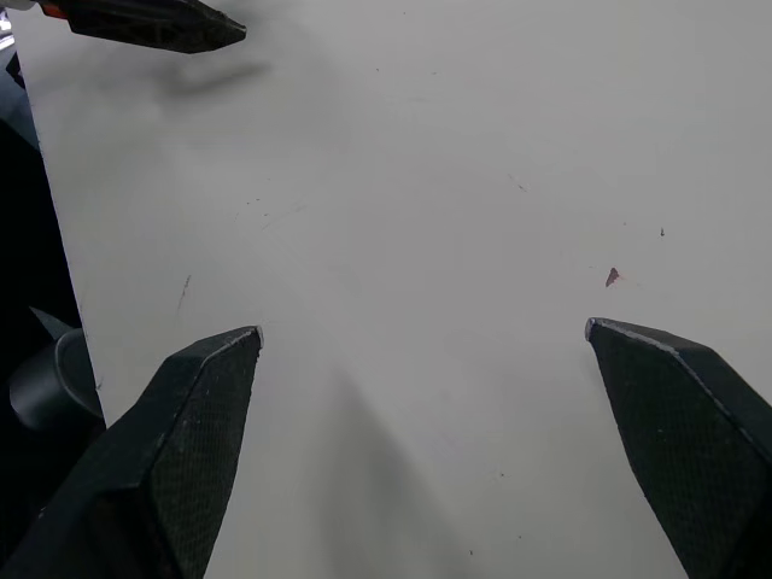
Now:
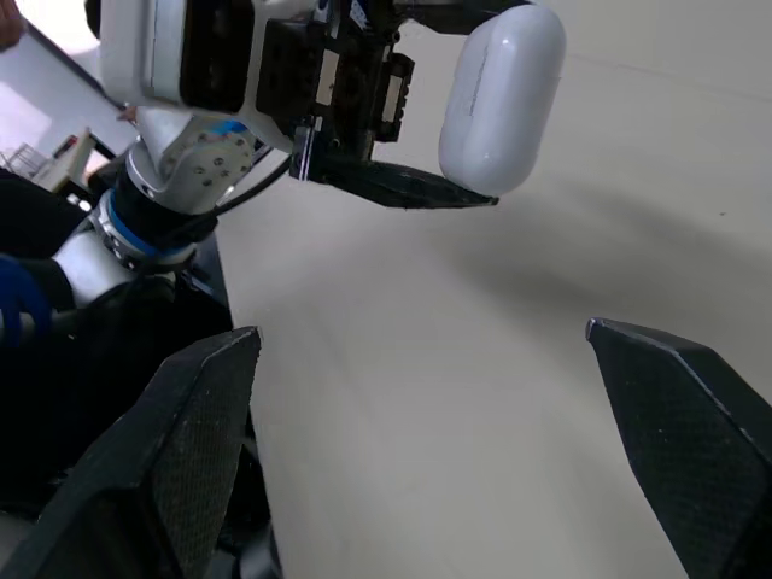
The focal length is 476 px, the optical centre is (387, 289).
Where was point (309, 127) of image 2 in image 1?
out of view
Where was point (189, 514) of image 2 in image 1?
on the gripper
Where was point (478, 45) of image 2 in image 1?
moved
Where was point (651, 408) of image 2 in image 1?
on the gripper
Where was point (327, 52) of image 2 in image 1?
out of view
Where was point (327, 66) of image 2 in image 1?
out of view
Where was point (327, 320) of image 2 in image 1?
[227, 64]
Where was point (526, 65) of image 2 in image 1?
moved
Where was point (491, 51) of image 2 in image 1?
moved
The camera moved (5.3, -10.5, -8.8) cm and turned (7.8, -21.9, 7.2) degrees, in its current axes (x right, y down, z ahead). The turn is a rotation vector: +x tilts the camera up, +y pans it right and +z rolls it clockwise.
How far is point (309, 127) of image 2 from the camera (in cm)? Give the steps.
In image 1: out of view, so can't triangulate
Depth ≈ 17.5 cm
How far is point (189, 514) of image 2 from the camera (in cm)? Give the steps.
In image 1: it moves with the camera, so can't triangulate
Depth ≈ 6.6 cm
